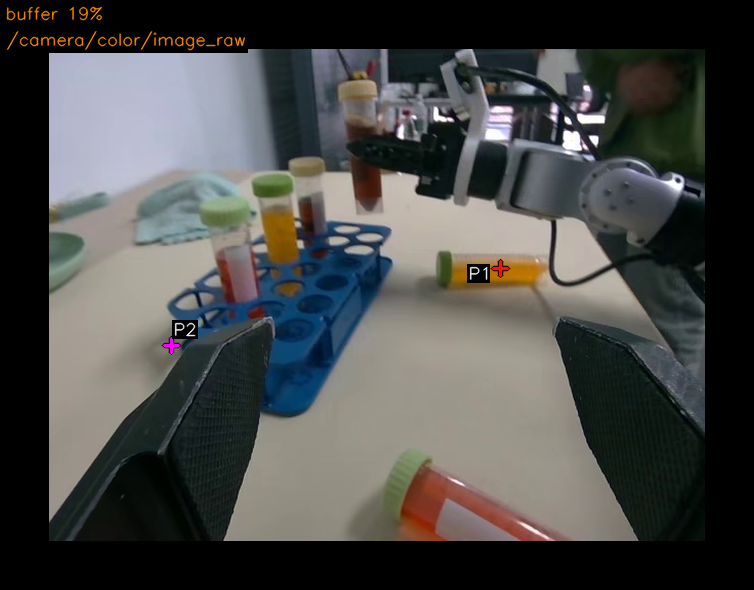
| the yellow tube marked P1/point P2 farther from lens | the yellow tube marked P1 |
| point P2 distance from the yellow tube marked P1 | 311 mm |
